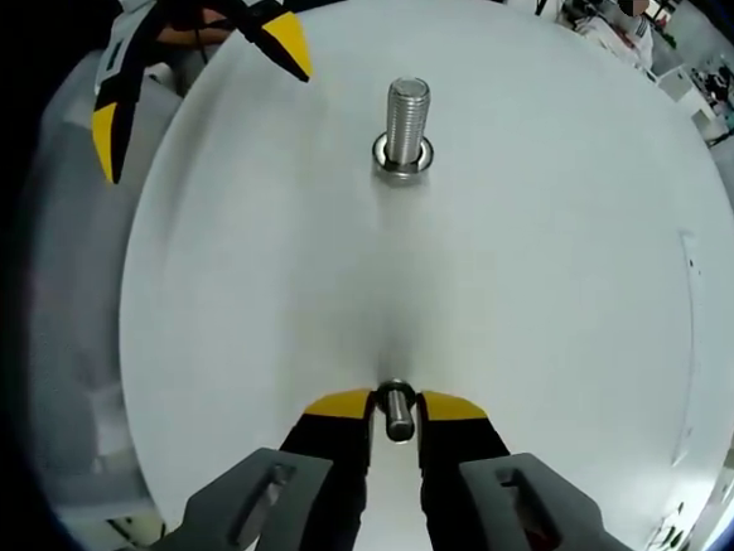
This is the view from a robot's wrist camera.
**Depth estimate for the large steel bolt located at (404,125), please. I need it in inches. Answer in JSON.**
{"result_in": 4.4}

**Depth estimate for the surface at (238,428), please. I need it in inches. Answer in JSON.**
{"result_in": 5.2}

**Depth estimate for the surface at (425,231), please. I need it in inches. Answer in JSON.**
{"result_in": 5.9}

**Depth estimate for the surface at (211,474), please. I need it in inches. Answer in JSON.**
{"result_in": 4.9}

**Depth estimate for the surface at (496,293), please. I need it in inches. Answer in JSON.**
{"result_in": 5.5}

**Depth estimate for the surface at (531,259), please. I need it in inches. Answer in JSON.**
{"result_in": 5.6}

